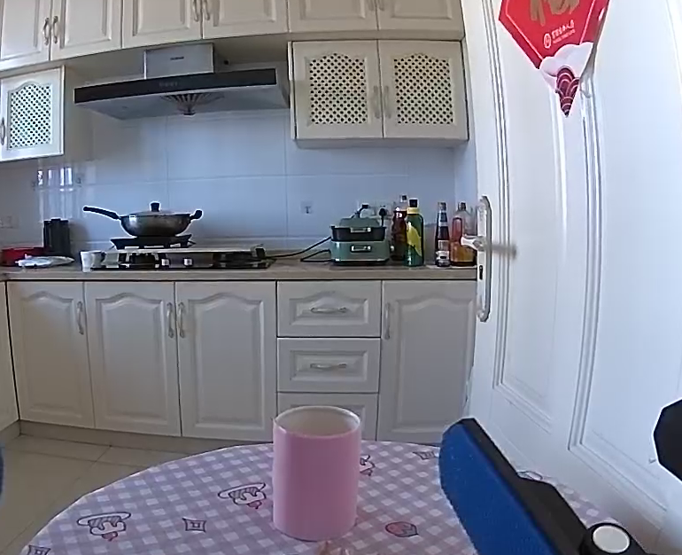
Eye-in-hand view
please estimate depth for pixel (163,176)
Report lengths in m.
About 2.538 meters.

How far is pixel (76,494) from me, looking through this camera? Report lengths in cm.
About 169.5 centimeters.

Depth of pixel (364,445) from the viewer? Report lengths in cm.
About 68.2 centimeters.

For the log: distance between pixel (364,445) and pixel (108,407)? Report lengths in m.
About 1.810 meters.

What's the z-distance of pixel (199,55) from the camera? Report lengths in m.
About 2.151 meters.

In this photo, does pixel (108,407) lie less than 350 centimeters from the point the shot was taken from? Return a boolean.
True

